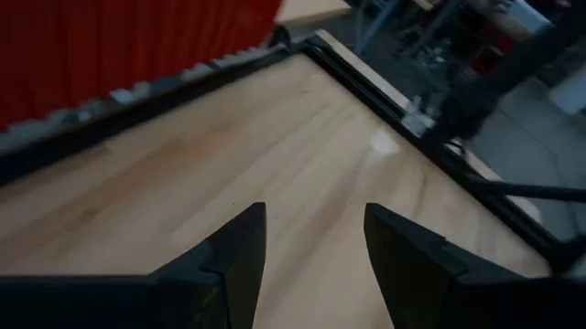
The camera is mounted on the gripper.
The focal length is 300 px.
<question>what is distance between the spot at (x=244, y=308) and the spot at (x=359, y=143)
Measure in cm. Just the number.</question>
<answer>53.1</answer>
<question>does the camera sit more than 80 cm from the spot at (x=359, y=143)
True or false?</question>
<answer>false</answer>
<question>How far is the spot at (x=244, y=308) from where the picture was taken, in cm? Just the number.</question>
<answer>7.6</answer>
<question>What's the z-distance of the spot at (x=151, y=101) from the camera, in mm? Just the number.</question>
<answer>394</answer>
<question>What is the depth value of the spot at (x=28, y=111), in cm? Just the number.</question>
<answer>26.9</answer>
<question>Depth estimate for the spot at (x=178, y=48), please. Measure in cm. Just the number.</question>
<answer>37.2</answer>
